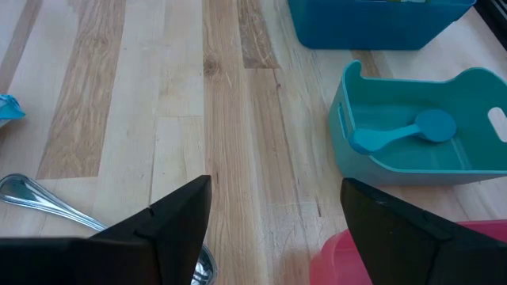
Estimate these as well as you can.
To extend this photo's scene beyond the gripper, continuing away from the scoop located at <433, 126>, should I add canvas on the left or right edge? Left
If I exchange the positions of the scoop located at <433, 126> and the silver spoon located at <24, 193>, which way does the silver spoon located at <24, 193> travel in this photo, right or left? Right
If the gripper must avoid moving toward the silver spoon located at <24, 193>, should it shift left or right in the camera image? Right
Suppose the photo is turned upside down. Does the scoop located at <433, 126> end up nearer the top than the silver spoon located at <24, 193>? No
